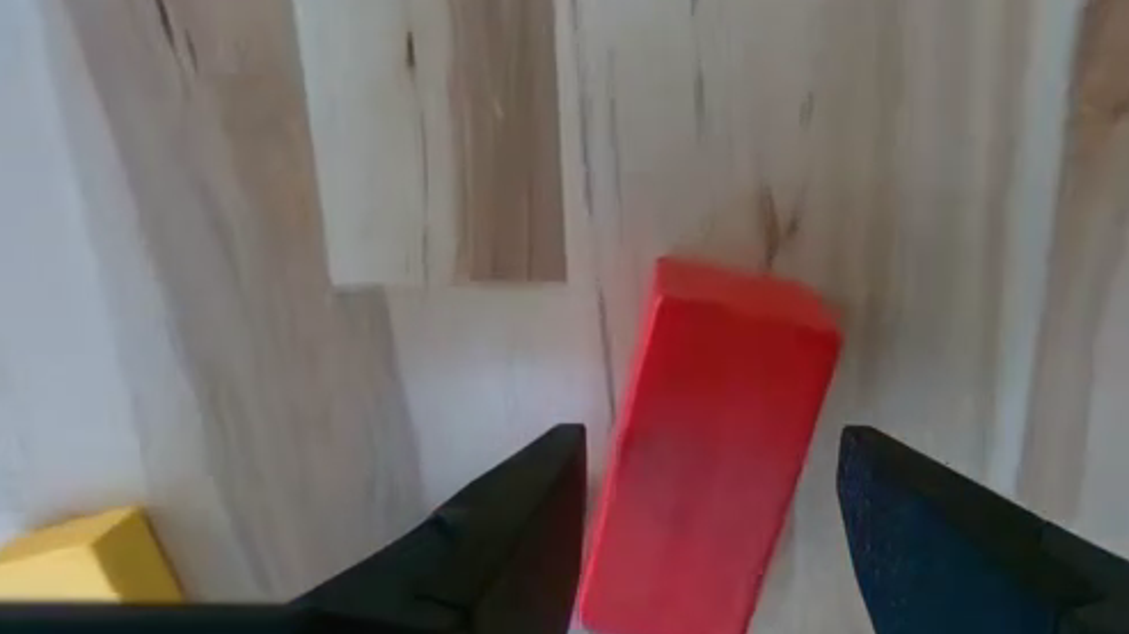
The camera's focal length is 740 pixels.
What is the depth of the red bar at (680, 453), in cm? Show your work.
Real size ~ 2.9 cm
Edge pixels: (616, 437), (796, 482)
Size in pixels = sqrt((796 - 616)**2 + (482 - 437)**2) = 186 px
Distance = focal length * real size / size in pixels = 740 * 2.9 / 186 = 11.5 cm
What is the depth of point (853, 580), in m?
0.153
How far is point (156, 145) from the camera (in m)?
0.131
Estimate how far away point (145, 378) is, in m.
0.143
